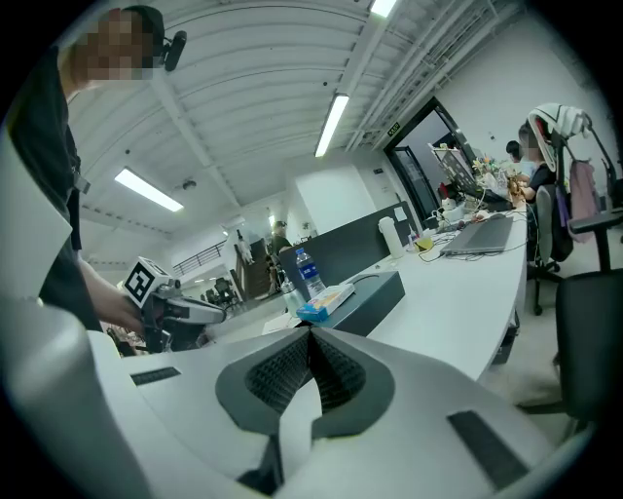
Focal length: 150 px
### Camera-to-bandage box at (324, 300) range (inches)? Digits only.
12.9

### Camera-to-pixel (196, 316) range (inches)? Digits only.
7.5

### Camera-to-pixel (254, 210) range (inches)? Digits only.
146.8

